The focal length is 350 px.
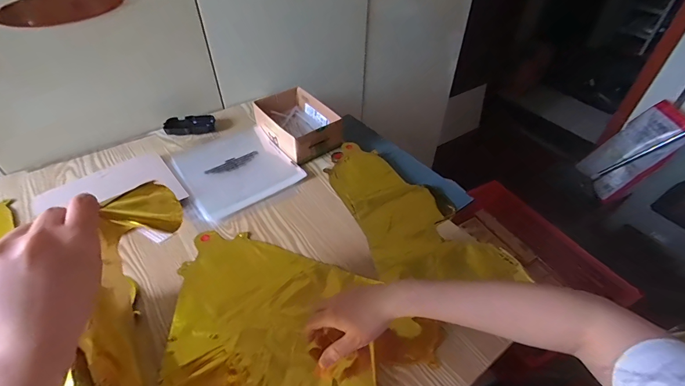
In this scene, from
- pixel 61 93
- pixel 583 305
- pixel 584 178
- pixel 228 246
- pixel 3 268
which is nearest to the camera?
pixel 3 268

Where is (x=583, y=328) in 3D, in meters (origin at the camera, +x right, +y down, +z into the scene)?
(0.240, 0.135, 0.346)

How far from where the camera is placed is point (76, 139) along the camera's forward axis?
29.50 inches

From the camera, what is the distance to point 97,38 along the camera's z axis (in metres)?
0.680

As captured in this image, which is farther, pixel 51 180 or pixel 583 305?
pixel 51 180

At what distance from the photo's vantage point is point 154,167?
69.9 cm

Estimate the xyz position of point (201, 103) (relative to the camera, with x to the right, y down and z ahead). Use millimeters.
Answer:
(-357, -228, 879)

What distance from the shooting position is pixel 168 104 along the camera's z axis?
0.833 metres

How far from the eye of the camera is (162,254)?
57.1 centimetres

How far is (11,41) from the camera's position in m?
0.601

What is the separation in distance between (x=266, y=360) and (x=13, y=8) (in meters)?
0.712

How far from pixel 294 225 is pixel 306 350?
0.218 m

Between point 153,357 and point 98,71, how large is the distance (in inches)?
23.09

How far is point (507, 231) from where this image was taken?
1127mm

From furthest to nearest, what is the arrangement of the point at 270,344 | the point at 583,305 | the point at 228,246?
the point at 228,246 → the point at 270,344 → the point at 583,305

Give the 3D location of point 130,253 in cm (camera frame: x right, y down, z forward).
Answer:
(-34.9, 10.0, 57.1)

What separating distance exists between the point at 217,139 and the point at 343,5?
0.559m

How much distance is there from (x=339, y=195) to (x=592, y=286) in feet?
2.688

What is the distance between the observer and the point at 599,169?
6.511 ft

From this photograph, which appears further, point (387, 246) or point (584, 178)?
point (584, 178)

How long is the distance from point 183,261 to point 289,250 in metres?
0.170

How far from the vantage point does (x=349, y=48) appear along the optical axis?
1114mm

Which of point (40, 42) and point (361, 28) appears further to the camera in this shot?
point (361, 28)
